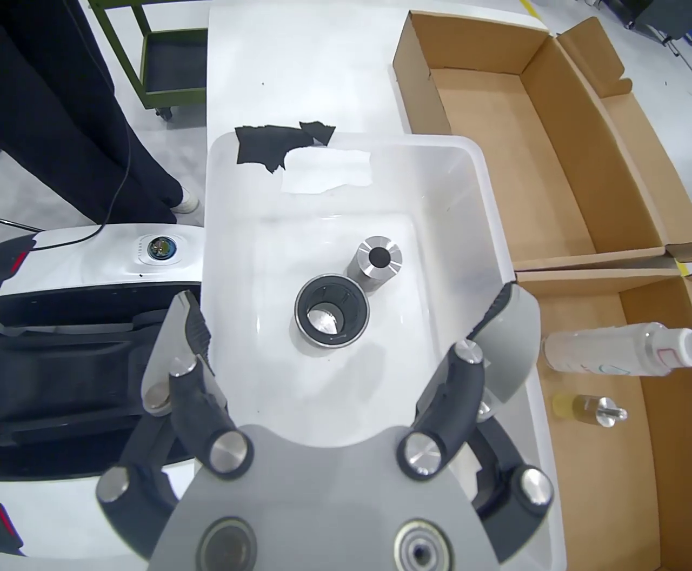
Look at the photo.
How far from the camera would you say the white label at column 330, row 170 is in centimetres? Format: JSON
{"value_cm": 20.7}

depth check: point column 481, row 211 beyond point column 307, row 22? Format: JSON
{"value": false}

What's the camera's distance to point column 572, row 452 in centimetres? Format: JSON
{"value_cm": 22.5}

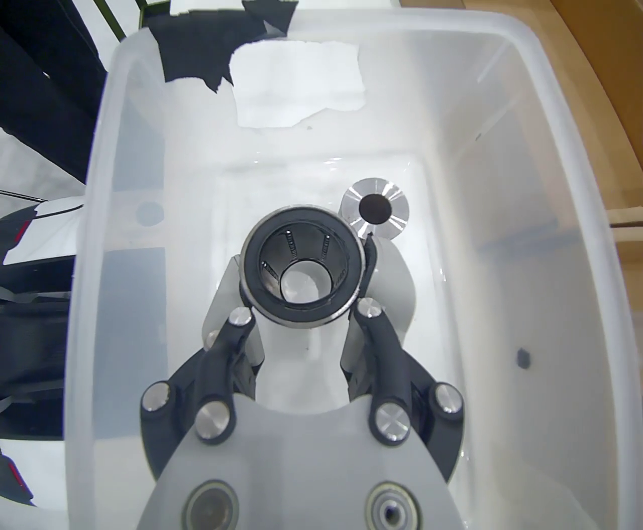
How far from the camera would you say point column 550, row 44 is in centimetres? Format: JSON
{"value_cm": 21.6}

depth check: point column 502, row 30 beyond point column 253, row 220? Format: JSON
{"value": false}

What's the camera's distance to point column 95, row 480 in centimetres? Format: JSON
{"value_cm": 7.4}

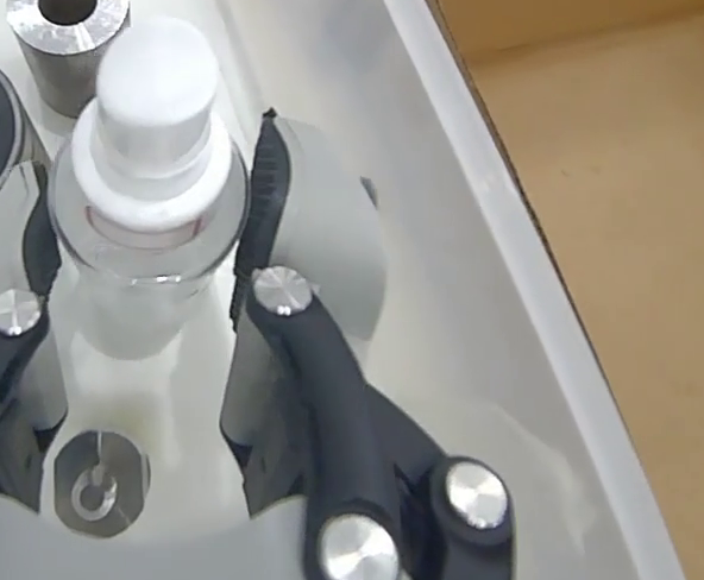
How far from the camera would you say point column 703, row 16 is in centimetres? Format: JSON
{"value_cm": 27.3}

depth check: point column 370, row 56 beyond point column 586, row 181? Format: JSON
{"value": false}

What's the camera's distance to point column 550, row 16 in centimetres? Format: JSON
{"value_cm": 21.9}

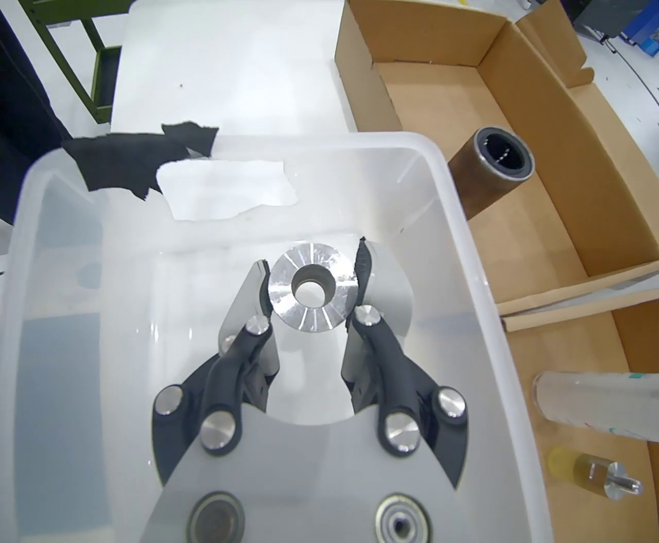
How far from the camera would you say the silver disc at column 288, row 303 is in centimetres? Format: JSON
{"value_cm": 10.2}

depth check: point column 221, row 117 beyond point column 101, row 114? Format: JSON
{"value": false}

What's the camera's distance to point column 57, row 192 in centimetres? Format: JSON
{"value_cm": 10.6}

